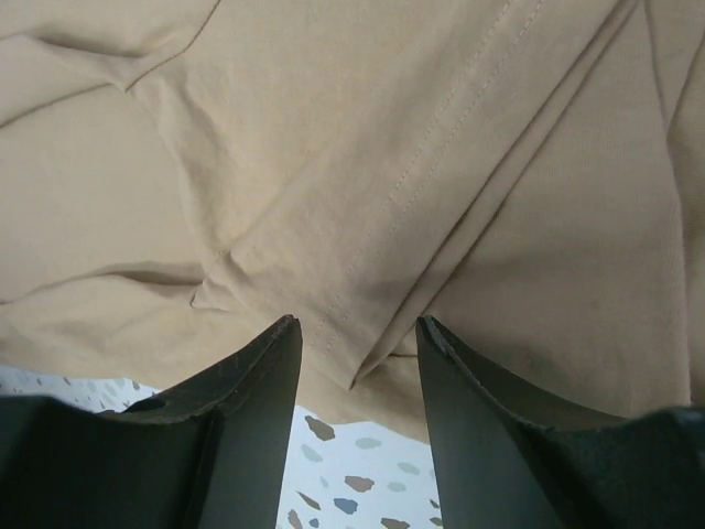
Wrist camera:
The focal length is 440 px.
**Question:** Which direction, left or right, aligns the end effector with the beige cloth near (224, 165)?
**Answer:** Left.

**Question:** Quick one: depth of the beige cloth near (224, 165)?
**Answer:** 18.9 centimeters.

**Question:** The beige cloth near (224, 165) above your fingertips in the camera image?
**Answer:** Yes.

